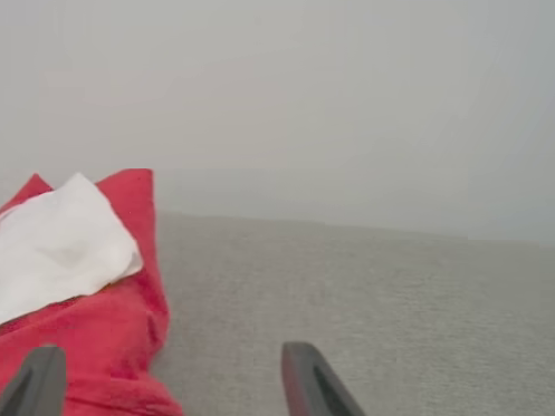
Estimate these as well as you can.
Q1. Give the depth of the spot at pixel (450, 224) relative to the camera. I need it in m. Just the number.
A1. 0.683

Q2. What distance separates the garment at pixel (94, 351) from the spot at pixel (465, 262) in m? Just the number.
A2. 0.293

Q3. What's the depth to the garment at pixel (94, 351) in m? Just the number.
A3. 0.218

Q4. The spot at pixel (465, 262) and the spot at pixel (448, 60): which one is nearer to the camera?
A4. spot at pixel (465, 262)

